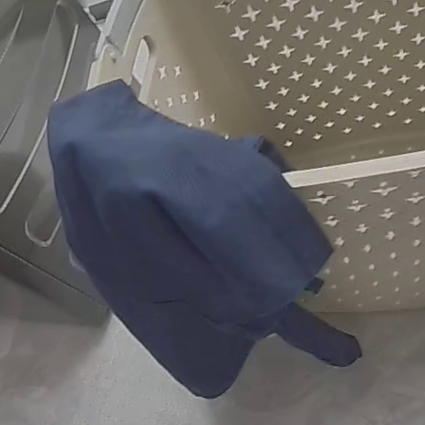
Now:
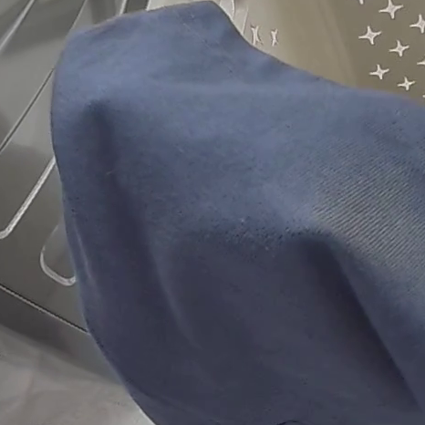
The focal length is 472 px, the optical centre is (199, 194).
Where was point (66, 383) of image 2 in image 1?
[43, 330]
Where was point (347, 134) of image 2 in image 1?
[167, 154]
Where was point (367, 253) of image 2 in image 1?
[171, 198]
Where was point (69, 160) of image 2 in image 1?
[58, 167]
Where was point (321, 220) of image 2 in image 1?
[153, 187]
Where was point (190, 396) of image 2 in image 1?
[118, 279]
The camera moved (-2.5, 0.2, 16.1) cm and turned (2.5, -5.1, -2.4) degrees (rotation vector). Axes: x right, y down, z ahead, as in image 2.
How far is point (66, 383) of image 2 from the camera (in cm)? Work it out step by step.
Match in image 1: (43, 330)
Lens distortion: too large to triangulate
Depth by eye ~ 54.0 cm
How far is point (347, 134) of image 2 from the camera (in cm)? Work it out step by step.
Match in image 1: (167, 154)
Lens distortion: small
Without the rotation = (167, 154) rotated by (-2.5, 5.1, 2.4) degrees = (210, 174)
Disparity in x = 210 - 347 = -137 px
Pixels from centre = 210 - 199 = 11 px
Depth = (focal length * move right - pixels from centre * move ahead) / disparity = (472 * (-2.5) - 11 * 16.1) / (-137) = (-1180 - 177.1) / (-137) = -1357.1 / (-137) = 9.9 cm
